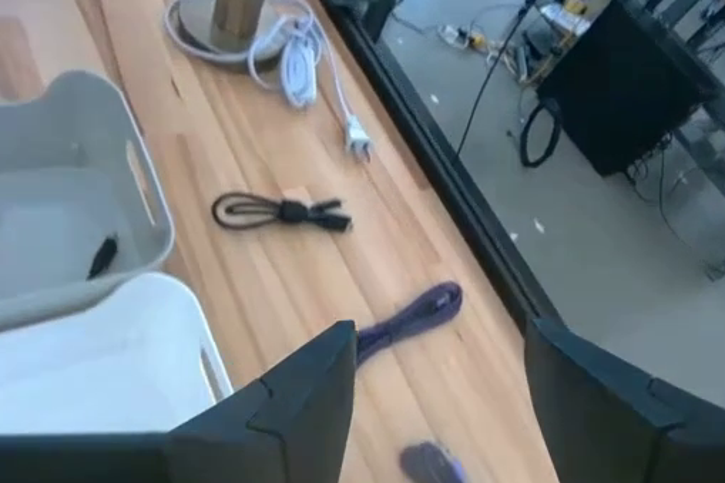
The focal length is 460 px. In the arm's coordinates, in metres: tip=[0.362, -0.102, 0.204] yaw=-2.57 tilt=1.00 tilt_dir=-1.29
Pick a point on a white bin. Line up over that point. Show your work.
White bin: pixel (49, 190)
Going straight down, the gripper lands at: (268, 472)
Offset right in the image ≈ -0.168 m
Offset up in the image ≈ 0.157 m
Image right, in the arm's axes = (cos(yaw), sin(yaw)) = (cos(-2.57), sin(-2.57)) = (-0.841, -0.541)
Image up, in the arm's axes = (-sin(yaw), cos(yaw)) = (0.541, -0.841)
Move = offset right × image right + offset up × image up = -0.168 × (-0.841, -0.541) + 0.157 × (0.541, -0.841) = (0.226, -0.041) m
New position = tip + move = (0.362, -0.102) + (0.226, -0.041) = (0.588, -0.143) m
Distance to move = √(0.226² + (-0.041)²) = 0.230 m
Already lined up (within 0.02 m)? 0.230 ≥ 0.02, so no
